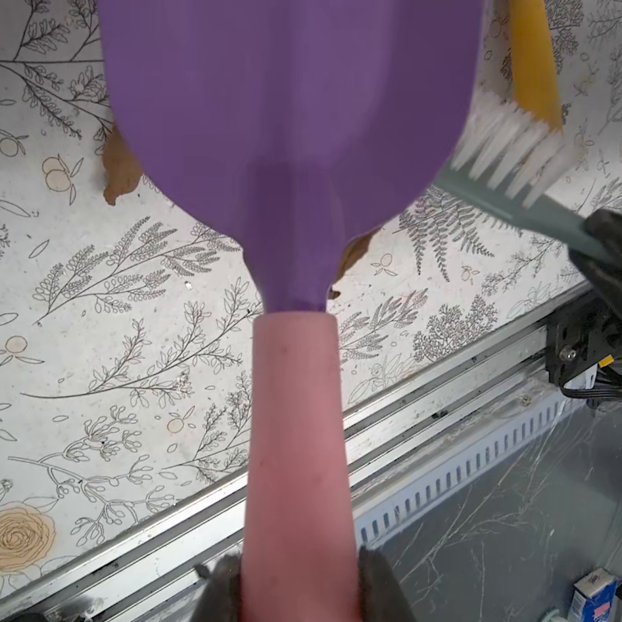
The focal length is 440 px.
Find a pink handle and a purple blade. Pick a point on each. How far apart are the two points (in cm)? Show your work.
Pink handle: pixel (298, 566), depth ≈ 7.4 cm
Purple blade: pixel (294, 43), depth ≈ 8.7 cm
Offset across the image ≈ 9.0 cm
Depth offset = 8.7 - 7.4 = 1.3 cm
Total distance = √(offset across the image² + depth offset²) = √(9.0² + 1.3²) = 9.1 cm
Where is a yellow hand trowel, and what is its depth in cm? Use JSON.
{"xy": [535, 86], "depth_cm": 26.6}
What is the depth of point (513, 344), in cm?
37.4
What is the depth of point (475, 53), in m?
0.082
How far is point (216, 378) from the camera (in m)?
0.258
